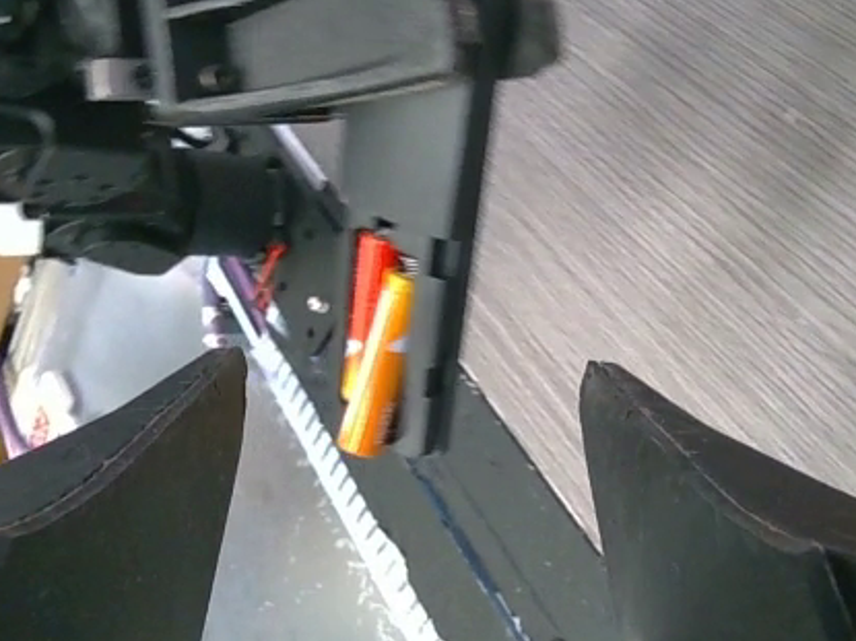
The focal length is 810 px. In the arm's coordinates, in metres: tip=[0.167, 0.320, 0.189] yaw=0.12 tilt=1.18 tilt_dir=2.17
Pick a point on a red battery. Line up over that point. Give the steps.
Red battery: pixel (366, 299)
Where the gripper would land: (810, 361)
Gap right in the picture ≈ -0.029 m
Gap up in the picture ≈ 0.015 m
Picture right, in the arm's axes = (cos(yaw), sin(yaw)) = (cos(0.12), sin(0.12)) = (0.993, 0.120)
Picture up, in the arm's axes = (-sin(yaw), cos(yaw)) = (-0.120, 0.993)
Move = gap right * picture right + gap up * picture up = -0.029 * (0.993, 0.120) + 0.015 * (-0.120, 0.993) = (-0.031, 0.011) m
Goal = tip + move = (0.167, 0.320) + (-0.031, 0.011) = (0.136, 0.331) m
Length of the move = sqrt((-0.031)^2 + 0.011^2) = 0.033 m
Lined up before moving (within 0.02 m)? 0.033 >= 0.02, so no
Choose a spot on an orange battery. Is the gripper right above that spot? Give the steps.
Orange battery: pixel (384, 367)
Where the gripper would land: (810, 361)
Gap right in the picture ≈ -0.023 m
Gap up in the picture ≈ 0.000 m
Picture right, in the arm's axes = (cos(yaw), sin(yaw)) = (cos(0.12), sin(0.12)) = (0.993, 0.120)
Picture up, in the arm's axes = (-sin(yaw), cos(yaw)) = (-0.120, 0.993)
Move = gap right * picture right + gap up * picture up = -0.023 * (0.993, 0.120) + 0.000 * (-0.120, 0.993) = (-0.023, -0.003) m
Goal = tip + move = (0.167, 0.320) + (-0.023, -0.003) = (0.144, 0.317) m
Length of the move = sqrt((-0.023)^2 + (-0.003)^2) = 0.023 m
Lined up (within 0.02 m)? 0.023 >= 0.02, so no
